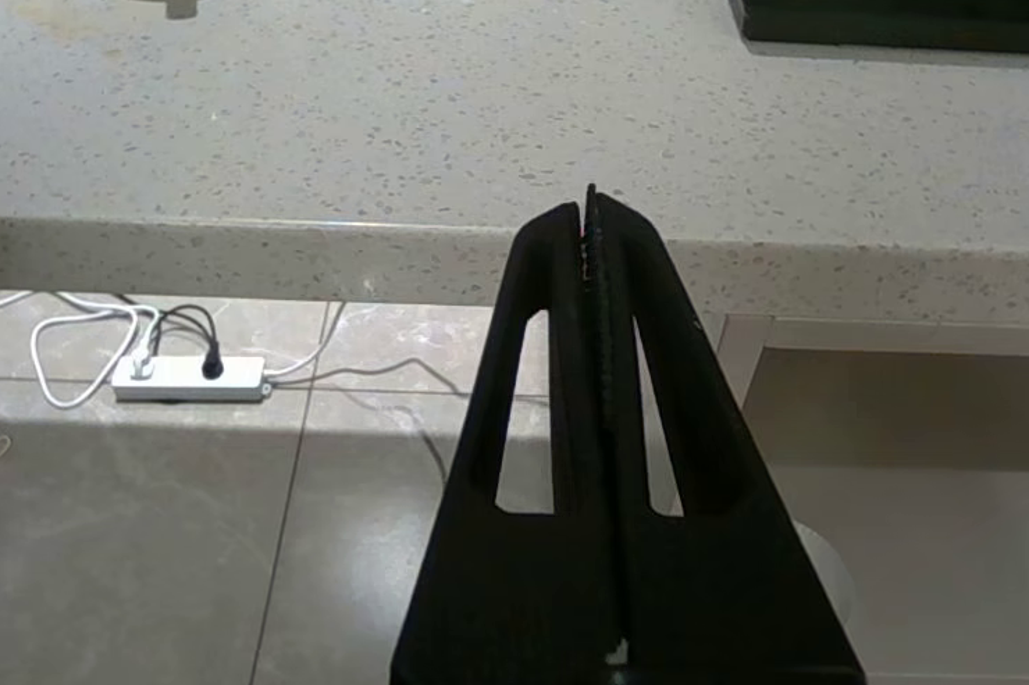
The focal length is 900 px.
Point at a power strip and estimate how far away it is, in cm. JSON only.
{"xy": [177, 381], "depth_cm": 130.5}
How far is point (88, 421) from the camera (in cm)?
124.7
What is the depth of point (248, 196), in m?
0.32
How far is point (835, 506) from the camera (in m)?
0.66
